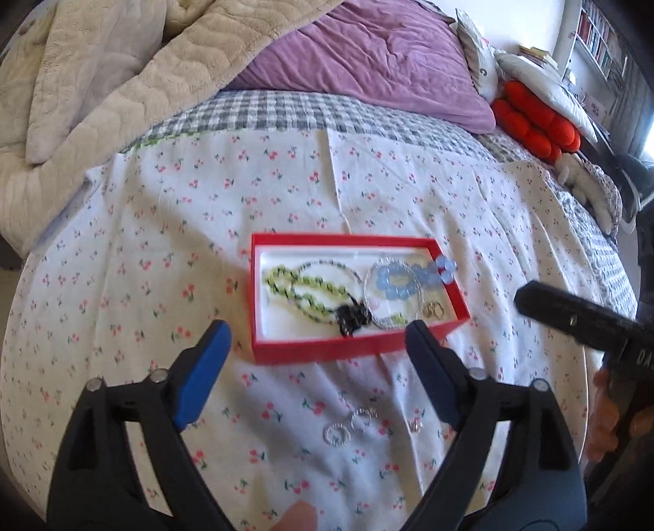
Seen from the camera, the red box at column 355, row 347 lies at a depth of 176 millimetres.
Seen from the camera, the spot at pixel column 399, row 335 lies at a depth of 172 millimetres.
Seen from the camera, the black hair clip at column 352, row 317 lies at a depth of 169 millimetres.
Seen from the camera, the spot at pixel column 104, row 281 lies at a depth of 211 millimetres.
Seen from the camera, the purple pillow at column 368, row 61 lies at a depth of 460 millimetres.
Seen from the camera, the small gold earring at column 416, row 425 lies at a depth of 174 millimetres.
